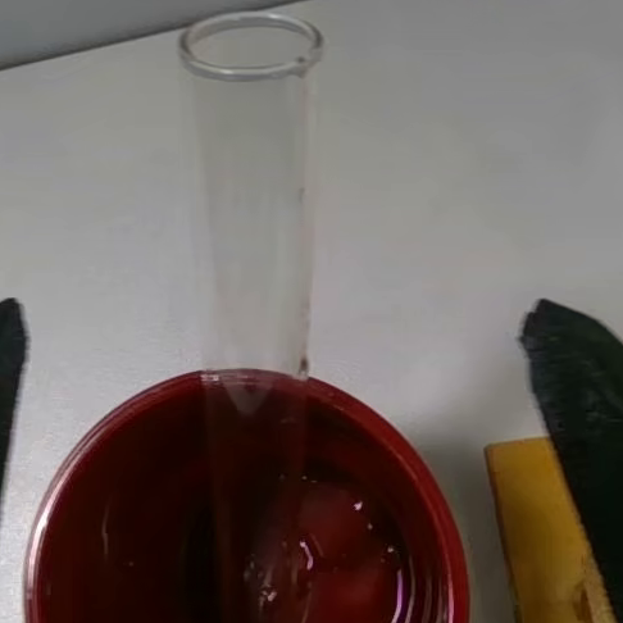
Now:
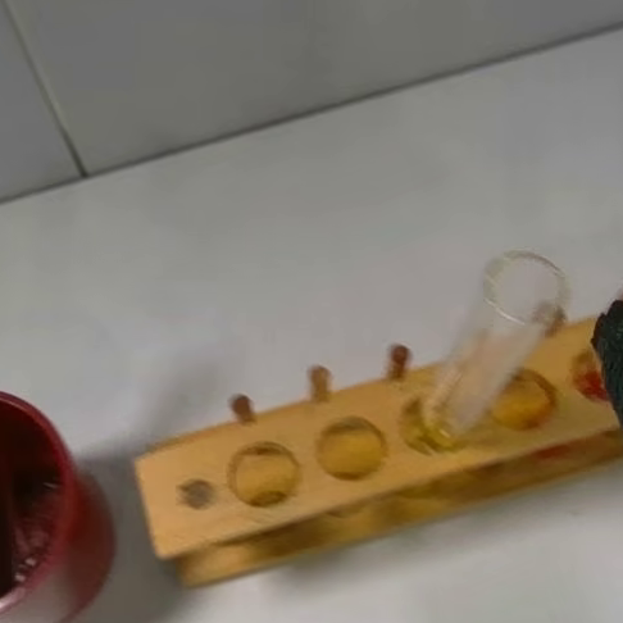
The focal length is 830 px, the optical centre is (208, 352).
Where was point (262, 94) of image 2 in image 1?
out of view
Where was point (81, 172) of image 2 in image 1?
out of view
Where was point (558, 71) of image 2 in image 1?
out of view
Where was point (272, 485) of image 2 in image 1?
out of view
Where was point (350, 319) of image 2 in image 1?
out of view
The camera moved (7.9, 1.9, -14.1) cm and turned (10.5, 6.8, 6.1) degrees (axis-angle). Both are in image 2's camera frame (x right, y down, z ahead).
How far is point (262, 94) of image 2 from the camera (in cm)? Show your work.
Match in image 1: out of view, so can't triangulate
Depth by eye ≈ 41.6 cm
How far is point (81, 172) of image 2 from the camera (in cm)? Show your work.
Match in image 1: out of view, so can't triangulate
Depth by eye ≈ 43.9 cm
